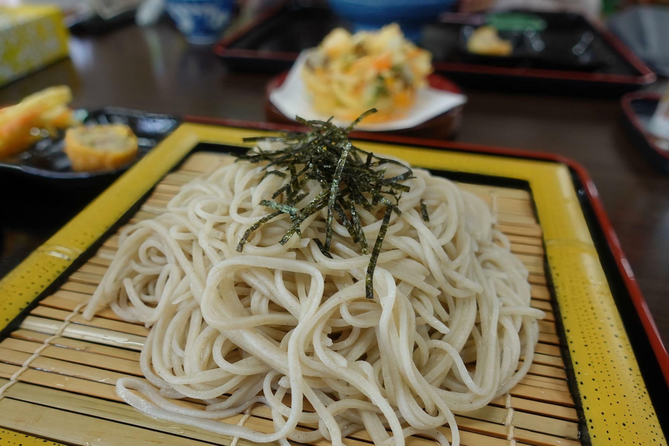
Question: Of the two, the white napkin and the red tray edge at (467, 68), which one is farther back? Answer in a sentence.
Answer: It would be the red tray edge.

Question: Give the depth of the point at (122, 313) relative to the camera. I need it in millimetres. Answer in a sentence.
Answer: I'd estimate 227 mm.

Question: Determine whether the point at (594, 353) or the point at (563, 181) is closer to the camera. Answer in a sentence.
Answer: The point at (594, 353) sits closer.

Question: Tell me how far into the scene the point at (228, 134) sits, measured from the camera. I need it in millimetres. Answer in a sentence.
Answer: That's 305 mm.

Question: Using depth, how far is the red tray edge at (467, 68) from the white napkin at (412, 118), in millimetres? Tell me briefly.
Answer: approx 104 mm

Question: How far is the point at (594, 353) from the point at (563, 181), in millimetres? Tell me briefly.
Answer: Just about 103 mm.

